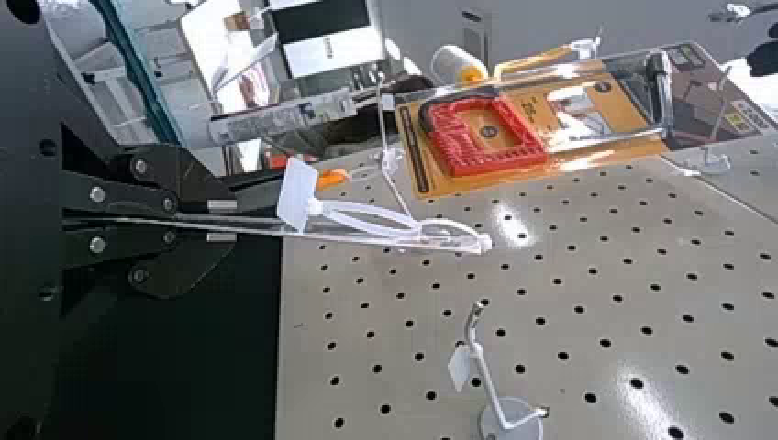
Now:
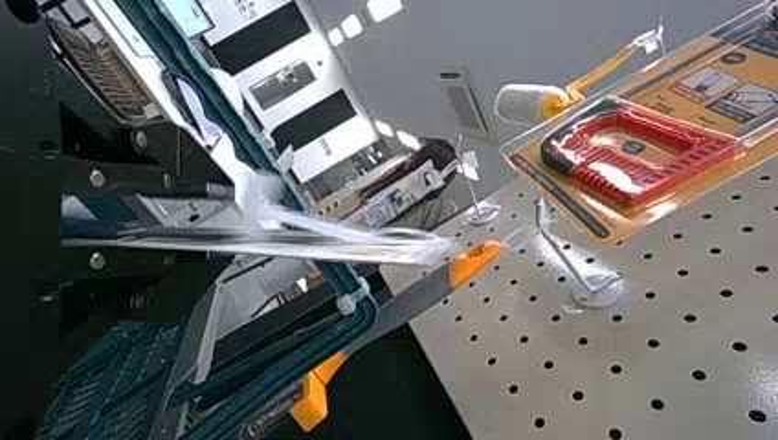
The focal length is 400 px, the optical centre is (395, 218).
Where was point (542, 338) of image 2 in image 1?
[367, 259]
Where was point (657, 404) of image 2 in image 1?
[408, 322]
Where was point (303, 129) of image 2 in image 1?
[310, 21]
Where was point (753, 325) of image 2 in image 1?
[501, 290]
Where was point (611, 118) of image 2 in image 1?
[483, 102]
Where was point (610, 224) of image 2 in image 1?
[433, 184]
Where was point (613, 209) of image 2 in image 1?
[443, 174]
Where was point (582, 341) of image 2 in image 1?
[393, 270]
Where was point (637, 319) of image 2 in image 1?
[436, 266]
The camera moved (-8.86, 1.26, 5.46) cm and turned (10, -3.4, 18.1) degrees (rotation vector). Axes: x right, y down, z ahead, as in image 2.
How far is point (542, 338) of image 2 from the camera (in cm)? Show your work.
Match in image 1: (367, 259)
Lens distortion: small
Corrected for the turn = (367, 259) rotated by (-10, 3.4, -18.1) degrees = (416, 334)
Shift in x = 416 − 542 = -126 px
Pixels from centre = 416 − 395 = 21 px
Depth = (focal length × move right − pixels from centre × move ahead) / shift = (400 × (-8.86) − 21 × 5.46) / (-126) = (-3544 − 114.66) / (-126) = -3658.66 / (-126) = 29.0 cm
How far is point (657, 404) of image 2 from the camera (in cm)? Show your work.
Match in image 1: (408, 322)
Lens distortion: small
Corrected for the turn = (408, 322) rotated by (-10, 3.4, -18.1) degrees = (478, 387)
Shift in x = 478 − 657 = -179 px
Pixels from centre = 478 − 395 = 83 px
Depth = (focal length × move right − pixels from centre × move ahead) / shift = (400 × (-8.86) − 83 × 5.46) / (-179) = (-3544 − 453.18) / (-179) = -3997.18 / (-179) = 22.3 cm
